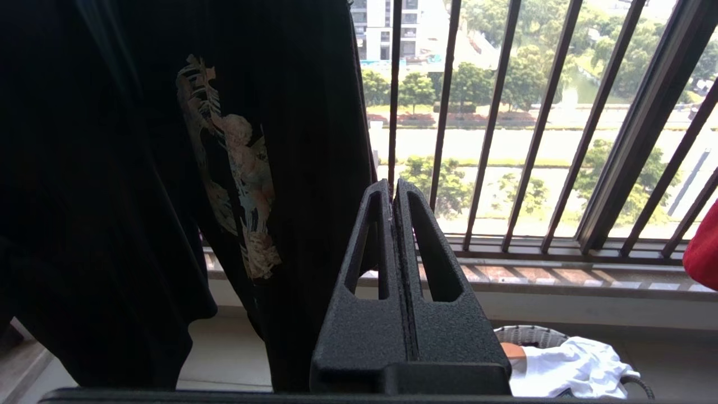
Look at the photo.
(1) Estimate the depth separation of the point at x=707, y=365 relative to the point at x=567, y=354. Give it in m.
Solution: Roughly 0.36 m.
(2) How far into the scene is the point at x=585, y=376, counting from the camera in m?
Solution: Roughly 0.81 m.
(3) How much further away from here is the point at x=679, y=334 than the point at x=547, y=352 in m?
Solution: Roughly 0.42 m.
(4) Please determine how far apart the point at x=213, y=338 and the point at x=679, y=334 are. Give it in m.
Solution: Roughly 1.67 m.
